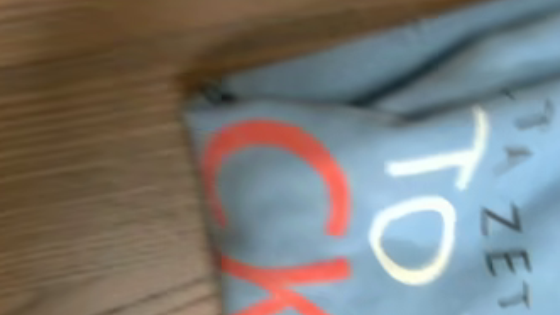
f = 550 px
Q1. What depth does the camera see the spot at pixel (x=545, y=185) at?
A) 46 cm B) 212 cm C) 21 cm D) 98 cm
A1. C

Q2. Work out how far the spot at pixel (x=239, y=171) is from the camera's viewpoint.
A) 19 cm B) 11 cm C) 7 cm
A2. A

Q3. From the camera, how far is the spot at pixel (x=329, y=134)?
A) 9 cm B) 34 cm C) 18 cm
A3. C

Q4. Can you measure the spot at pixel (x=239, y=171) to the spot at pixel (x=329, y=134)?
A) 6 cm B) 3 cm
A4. B

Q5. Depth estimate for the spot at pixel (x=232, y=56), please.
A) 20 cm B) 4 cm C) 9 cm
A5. A

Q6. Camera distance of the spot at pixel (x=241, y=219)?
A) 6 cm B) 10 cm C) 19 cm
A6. C

